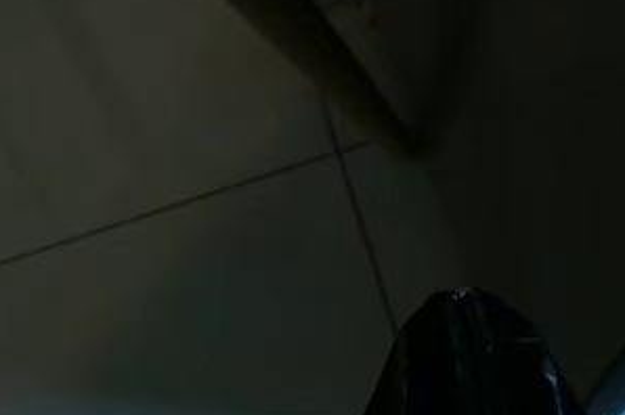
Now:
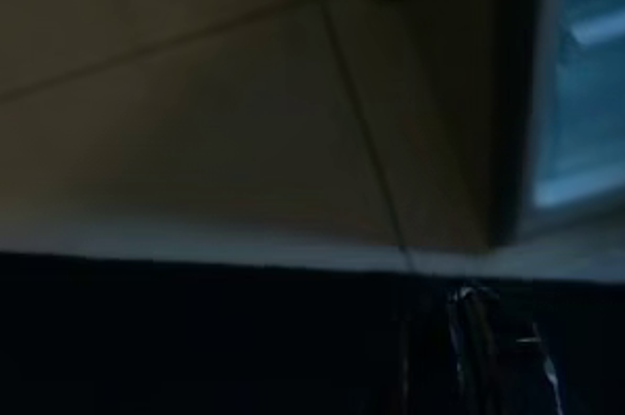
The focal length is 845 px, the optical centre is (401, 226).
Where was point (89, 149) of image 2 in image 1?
[88, 327]
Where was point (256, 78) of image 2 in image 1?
[272, 248]
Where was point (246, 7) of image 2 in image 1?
[258, 164]
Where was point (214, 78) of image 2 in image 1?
[225, 247]
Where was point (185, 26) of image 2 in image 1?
[191, 185]
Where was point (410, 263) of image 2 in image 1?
out of view
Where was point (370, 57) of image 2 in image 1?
[395, 226]
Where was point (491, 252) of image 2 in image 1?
out of view
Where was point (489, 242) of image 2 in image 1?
out of view
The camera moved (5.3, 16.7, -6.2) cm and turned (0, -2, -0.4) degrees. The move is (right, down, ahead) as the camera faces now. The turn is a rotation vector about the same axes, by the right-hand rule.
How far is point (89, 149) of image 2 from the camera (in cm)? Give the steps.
Match in image 1: (88, 327)
Lens distortion: small
Without the rotation = (88, 327) rotated by (0, 2, 0.4) degrees = (120, 324)
Shift in y = 324 − 149 = 175 px
Pixels from centre = 324 − 226 = 98 px
Depth = (focal length × move down − pixels from centre × move ahead) ÷ shift = (845 × 16.7 − 98 × (-6.2)) ÷ 175 = (14111.5 − (-607.6)) ÷ 175 = 14719.1 ÷ 175 = 84.1 cm
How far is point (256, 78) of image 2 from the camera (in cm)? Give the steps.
Match in image 1: (272, 248)
Lens distortion: small
Without the rotation = (272, 248) rotated by (0, 2, 0.4) degrees = (302, 247)
Shift in y = 247 − 78 = 169 px
Pixels from centre = 247 − 226 = 21 px
Depth = (focal length × move down − pixels from centre × move ahead) ÷ shift = (845 × 16.7 − 21 × (-6.2)) ÷ 169 = (14111.5 − (-130.2)) ÷ 169 = 14241.7 ÷ 169 = 84.3 cm
